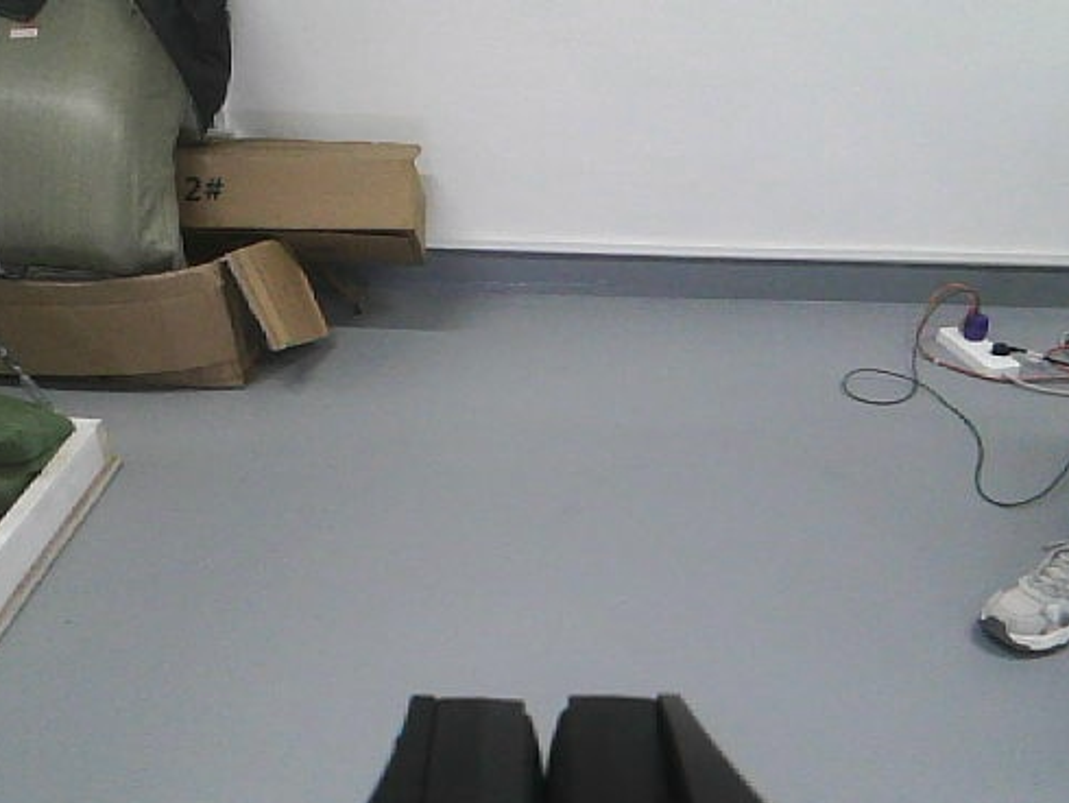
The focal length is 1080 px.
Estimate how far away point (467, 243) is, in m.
2.606
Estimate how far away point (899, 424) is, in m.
2.131
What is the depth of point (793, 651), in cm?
154.8
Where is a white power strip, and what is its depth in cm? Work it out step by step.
Pixel: (974, 354)
Edge pixels: (936, 333), (1018, 374)
Size in pixels = sqrt((1018 - 936)^2 + (374 - 333)^2) = 92 px
Actual size ≈ 20.7 cm
Depth = focal length * actual size / size in pixels = 1080 * 20.7 / 92 = 243.0 cm
